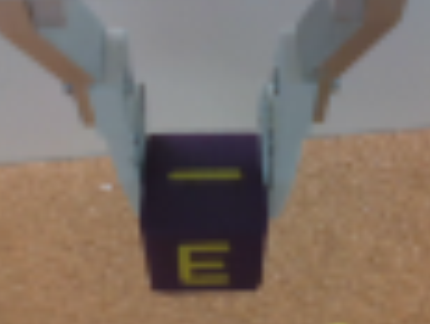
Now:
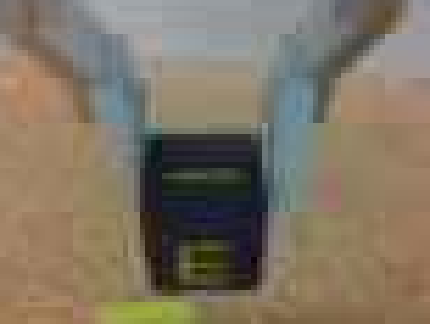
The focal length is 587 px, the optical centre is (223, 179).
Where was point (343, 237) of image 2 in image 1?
[413, 259]
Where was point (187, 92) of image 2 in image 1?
hidden
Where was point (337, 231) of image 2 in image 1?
[407, 255]
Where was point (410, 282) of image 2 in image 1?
out of view
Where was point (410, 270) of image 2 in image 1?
out of view
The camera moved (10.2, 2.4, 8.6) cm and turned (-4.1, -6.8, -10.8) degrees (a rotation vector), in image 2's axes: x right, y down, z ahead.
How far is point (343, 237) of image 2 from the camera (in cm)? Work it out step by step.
Match in image 1: (413, 259)
Lens distortion: small
Corrected for the turn = (413, 259) rotated by (4.1, 6.8, 10.8) degrees = (475, 261)
Disparity in x = 475 - 343 = 132 px
Pixels from centre = 475 - 223 = 252 px
Depth = (focal length · move right - pixels from centre · move ahead) / disparity = (587 · 10.2 - 252 · 8.6) / 132 = (5987.4 - 2167.2) / 132 = 3820.2 / 132 = 28.9 cm
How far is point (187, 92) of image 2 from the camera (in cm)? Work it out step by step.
Match in image 1: hidden, so can't triangulate
Estimated depth ≈ 37.5 cm
